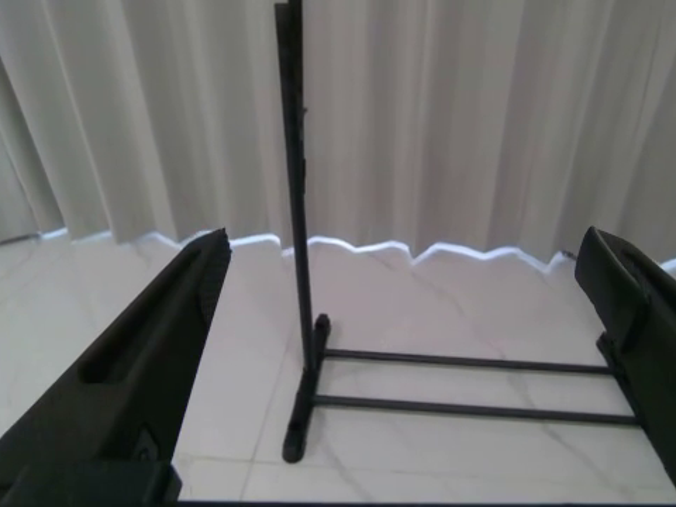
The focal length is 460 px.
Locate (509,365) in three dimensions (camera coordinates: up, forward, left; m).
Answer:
(-0.264, 1.044, -0.404)

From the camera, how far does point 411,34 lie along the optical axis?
3.808 ft

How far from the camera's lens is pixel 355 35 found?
117.7 centimetres

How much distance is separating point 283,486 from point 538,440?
502 mm

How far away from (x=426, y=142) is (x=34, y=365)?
3.689ft

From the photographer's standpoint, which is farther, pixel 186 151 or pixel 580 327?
pixel 186 151

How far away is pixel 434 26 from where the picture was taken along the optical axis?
3.728 ft

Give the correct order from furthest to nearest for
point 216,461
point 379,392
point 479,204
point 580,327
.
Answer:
1. point 479,204
2. point 580,327
3. point 379,392
4. point 216,461

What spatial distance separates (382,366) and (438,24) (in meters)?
0.864

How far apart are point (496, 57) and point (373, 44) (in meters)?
0.322

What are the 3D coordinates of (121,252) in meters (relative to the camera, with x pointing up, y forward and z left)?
(0.001, 1.479, 0.678)

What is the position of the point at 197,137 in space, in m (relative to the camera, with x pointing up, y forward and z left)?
(0.343, 1.375, 0.410)

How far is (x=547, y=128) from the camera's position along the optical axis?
4.091 feet

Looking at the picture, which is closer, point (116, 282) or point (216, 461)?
point (216, 461)

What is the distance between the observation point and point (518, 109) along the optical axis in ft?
4.008

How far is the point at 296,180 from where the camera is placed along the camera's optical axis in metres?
0.762

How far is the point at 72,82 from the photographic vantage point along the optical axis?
49.94 inches

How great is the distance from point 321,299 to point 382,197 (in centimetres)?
37.9

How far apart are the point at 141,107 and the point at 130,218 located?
14.73 inches

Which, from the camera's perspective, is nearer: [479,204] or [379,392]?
[379,392]

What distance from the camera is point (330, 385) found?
40.01 inches

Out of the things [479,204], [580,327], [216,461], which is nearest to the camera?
[216,461]

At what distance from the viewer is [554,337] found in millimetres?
1133
